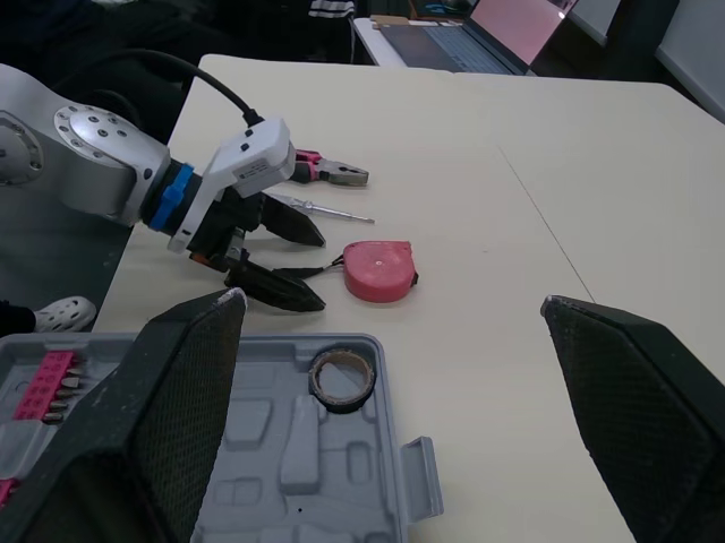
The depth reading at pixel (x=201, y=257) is 0.316 metres.
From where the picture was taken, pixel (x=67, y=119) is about 0.263 metres away.
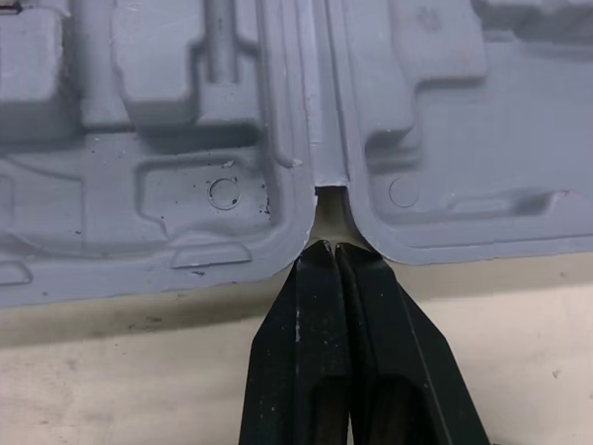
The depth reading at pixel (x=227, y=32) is 0.097 metres.
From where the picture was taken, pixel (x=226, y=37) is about 0.098 metres away.
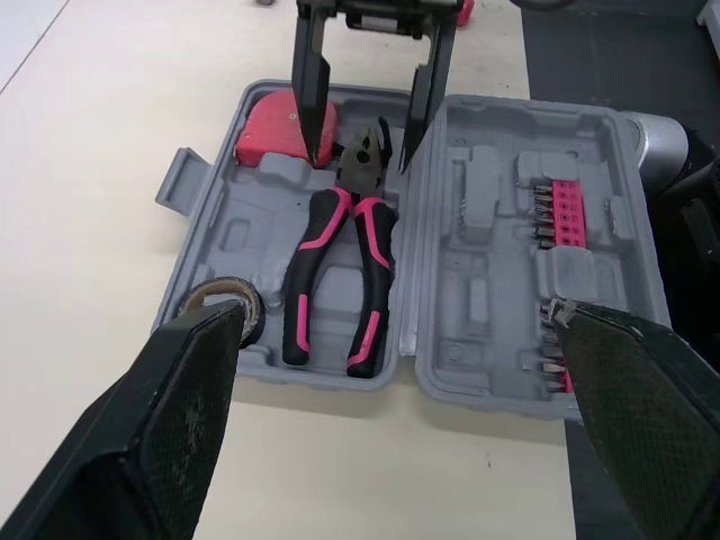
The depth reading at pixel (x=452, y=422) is 0.217 metres.
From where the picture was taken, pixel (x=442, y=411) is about 0.218 metres away.
